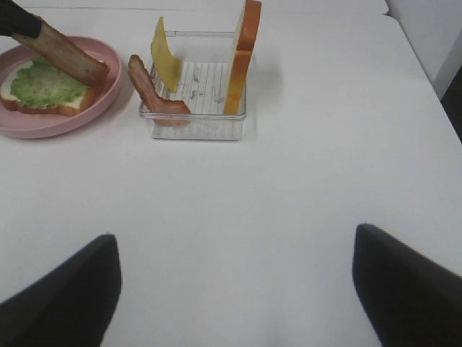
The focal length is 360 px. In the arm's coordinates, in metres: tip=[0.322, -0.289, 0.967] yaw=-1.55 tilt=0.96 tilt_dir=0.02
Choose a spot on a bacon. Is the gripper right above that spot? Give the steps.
Bacon: pixel (52, 45)
Where the gripper would land: below the image
Gap right in the image ≈ -0.218 m
Gap up in the image ≈ 0.338 m
Image right, in the arm's axes = (cos(yaw), sin(yaw)) = (cos(-1.55), sin(-1.55)) = (0.021, -1.000)
Image up, in the arm's axes = (-sin(yaw), cos(yaw)) = (1.000, 0.021)
Move = gap right × image right + gap up × image up = -0.218 × (0.021, -1.000) + 0.338 × (1.000, 0.021) = (0.333, 0.225) m
Target = tip + move = (0.322, -0.289) + (0.333, 0.225) = (0.655, -0.064) m
Distance to move = √(0.333² + 0.225²) = 0.402 m
Lined up (within 0.02 m)? 0.402 ≥ 0.02, so no
